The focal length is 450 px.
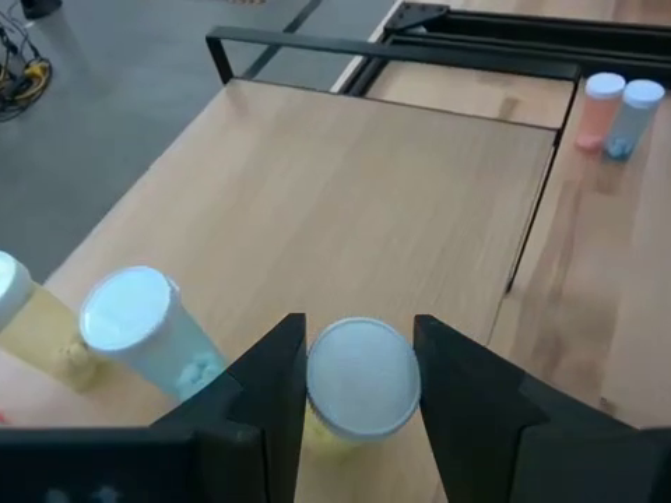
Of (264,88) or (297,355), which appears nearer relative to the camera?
(297,355)

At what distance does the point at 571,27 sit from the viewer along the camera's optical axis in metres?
0.48

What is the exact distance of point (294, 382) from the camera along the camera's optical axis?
82mm

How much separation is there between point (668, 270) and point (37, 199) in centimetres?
206.6

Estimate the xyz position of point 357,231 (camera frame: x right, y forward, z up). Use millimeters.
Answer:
(9, 202, 9)

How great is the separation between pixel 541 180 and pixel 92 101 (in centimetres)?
241.3

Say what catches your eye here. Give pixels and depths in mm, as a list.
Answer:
- medicine bottles [136,329]: 117 mm

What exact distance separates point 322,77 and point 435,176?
6.214ft

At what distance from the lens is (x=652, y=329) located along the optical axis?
0.30m

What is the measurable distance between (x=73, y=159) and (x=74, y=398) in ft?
6.74

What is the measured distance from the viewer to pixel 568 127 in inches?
16.65

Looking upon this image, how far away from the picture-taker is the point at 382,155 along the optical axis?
22.8 cm

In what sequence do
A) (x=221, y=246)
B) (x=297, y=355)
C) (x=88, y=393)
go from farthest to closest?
(x=221, y=246) > (x=88, y=393) > (x=297, y=355)

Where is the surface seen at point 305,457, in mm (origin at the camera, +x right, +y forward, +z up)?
(-10, 149, -68)

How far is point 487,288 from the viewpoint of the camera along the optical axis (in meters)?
0.18

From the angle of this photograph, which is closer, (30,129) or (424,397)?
(424,397)

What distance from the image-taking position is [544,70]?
467mm

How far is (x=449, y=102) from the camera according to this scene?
46.9 cm
